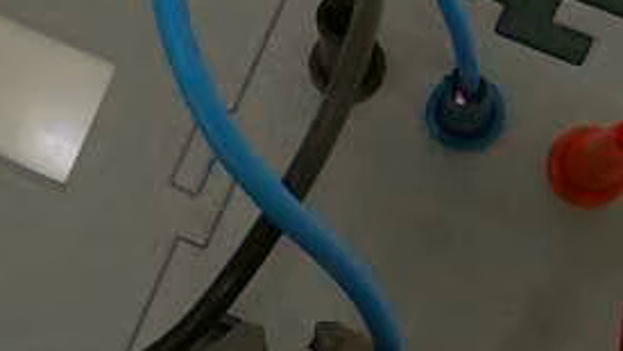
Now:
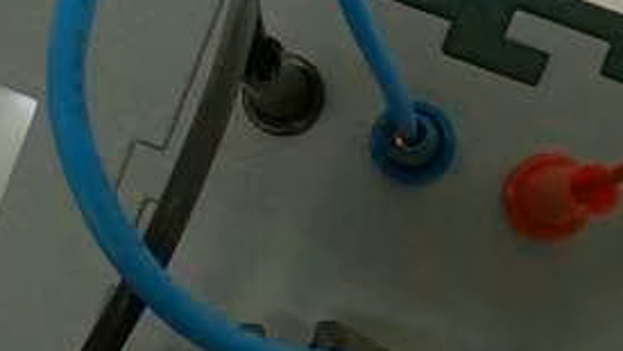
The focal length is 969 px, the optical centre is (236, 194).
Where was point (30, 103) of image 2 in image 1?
[108, 66]
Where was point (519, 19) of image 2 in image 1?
[567, 4]
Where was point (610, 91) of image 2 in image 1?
out of view
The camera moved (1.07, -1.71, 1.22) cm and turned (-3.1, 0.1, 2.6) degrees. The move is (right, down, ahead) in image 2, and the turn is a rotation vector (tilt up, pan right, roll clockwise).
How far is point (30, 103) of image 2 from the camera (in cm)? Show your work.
Same point in image 1: (108, 66)
Lens distortion: small
With the camera's turn undone = (108, 66) rotated by (3.1, -0.1, -2.6) degrees = (98, 18)
Disparity in y = 18 - 103 = -85 px
Pixels from centre = 18 - 194 = -176 px
Depth = (focal length * move down - pixels from centre * move ahead) / disparity = (969 * (-1.71) - (-176) * 1.22) / (-85) = (-1656.99 - (-214.72)) / (-85) = -1442.27 / (-85) = 17.0 cm
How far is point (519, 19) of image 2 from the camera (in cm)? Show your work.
Same point in image 1: (567, 4)
Lens distortion: small
With the camera's turn undone = (567, 4) rotated by (3.1, -0.1, -2.6) degrees = (559, -66)
Disparity in y = -66 - 19 = -85 px
Pixels from centre = -66 - 194 = -260 px
Depth = (focal length * move down - pixels from centre * move ahead) / disparity = (969 * (-1.71) - (-260) * 1.22) / (-85) = (-1656.99 - (-317.2)) / (-85) = -1339.79 / (-85) = 15.8 cm
